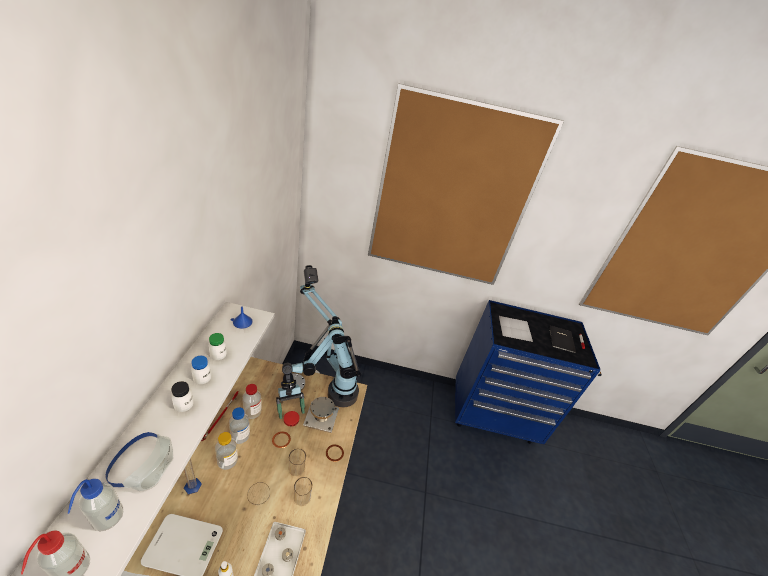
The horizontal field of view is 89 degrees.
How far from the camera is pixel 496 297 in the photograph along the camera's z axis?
9.199ft

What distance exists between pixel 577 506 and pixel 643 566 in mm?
457

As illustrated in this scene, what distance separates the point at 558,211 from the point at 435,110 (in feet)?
3.119

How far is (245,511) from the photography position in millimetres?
1533

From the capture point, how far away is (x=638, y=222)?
2.319 m

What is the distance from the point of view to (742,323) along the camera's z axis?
103.03 inches

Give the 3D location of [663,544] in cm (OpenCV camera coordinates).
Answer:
(186.4, 171.0, 262.6)

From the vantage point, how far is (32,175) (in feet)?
2.491

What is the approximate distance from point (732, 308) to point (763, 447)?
1637 mm

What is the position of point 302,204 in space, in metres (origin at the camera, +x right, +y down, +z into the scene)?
(-0.541, -0.555, 2.616)

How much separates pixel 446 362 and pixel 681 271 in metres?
1.717

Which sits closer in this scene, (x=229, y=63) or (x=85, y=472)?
(x=85, y=472)

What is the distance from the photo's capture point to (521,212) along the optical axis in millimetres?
2395

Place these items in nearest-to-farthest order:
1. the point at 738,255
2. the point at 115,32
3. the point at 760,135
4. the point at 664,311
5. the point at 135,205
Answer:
the point at 115,32 → the point at 135,205 → the point at 760,135 → the point at 738,255 → the point at 664,311

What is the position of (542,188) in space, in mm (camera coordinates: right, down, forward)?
(929, -583, 2308)

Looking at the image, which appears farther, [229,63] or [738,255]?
[738,255]

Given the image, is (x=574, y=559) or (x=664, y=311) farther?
(x=664, y=311)

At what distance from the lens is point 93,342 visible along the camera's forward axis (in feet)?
3.365

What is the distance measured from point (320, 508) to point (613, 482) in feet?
8.001

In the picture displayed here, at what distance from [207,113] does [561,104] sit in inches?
67.69

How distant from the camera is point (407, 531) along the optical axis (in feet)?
7.926

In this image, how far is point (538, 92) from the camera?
2.028 m

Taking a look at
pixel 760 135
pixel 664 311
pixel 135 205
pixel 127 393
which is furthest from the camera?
pixel 664 311
